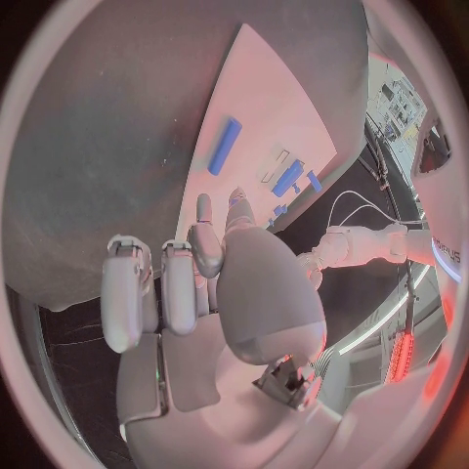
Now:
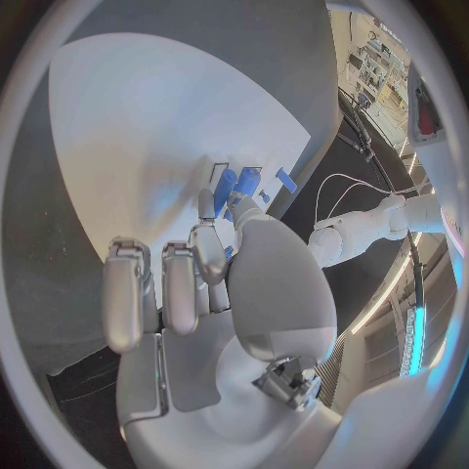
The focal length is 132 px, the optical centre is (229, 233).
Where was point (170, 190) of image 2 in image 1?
[253, 155]
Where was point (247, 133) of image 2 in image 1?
[302, 137]
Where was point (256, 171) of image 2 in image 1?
[302, 164]
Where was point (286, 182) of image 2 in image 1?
[314, 181]
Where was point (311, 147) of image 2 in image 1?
[336, 160]
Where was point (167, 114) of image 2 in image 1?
[274, 110]
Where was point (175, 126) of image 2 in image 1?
[274, 118]
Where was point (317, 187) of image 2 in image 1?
[333, 198]
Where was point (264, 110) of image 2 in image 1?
[314, 126]
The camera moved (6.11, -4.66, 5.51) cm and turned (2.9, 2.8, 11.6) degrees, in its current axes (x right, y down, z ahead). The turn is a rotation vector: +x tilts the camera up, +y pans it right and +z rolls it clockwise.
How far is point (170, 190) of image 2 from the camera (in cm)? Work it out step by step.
Same point in image 1: (253, 155)
Lens distortion: too large to triangulate
Depth ≈ 11.0 cm
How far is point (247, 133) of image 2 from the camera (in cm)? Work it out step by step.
Same point in image 1: (302, 137)
Lens distortion: too large to triangulate
Depth ≈ 12.6 cm
